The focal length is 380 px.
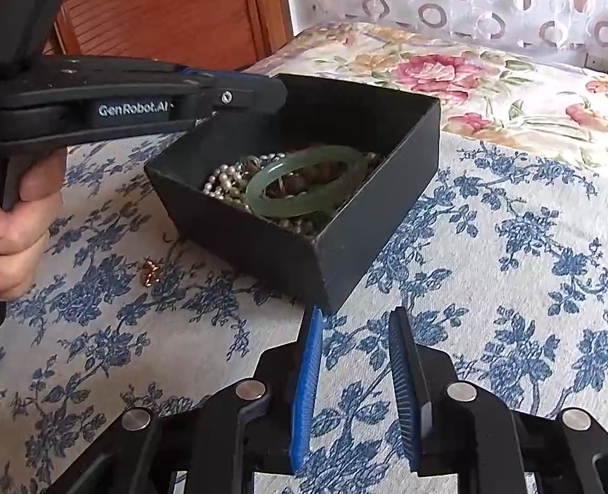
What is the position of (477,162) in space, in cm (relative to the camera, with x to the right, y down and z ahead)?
(11.9, -5.9, 23.7)

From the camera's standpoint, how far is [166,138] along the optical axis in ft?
1.144

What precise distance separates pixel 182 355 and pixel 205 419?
0.120 m

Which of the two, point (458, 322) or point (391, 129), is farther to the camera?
point (391, 129)

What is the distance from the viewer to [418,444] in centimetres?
7.1

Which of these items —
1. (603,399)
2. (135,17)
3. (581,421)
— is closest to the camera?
(581,421)

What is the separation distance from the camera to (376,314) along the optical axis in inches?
7.00

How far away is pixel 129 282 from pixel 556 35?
6.695 ft

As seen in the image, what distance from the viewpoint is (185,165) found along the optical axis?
0.225m

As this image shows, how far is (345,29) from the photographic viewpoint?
121.6 centimetres

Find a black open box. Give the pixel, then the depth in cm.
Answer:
[370,253], 18.8 cm

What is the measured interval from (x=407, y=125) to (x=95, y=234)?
0.243 m

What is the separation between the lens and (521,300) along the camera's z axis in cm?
16.2

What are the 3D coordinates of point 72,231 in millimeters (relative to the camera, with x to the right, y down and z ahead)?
(-198, -10, 277)

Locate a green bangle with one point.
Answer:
(258, 192)

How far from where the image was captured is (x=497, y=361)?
0.479 feet

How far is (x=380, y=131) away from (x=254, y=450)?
0.206 meters

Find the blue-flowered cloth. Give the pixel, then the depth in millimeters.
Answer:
(572, 303), 153 millimeters

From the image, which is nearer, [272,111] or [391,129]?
[272,111]

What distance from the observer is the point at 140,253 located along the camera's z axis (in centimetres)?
24.0
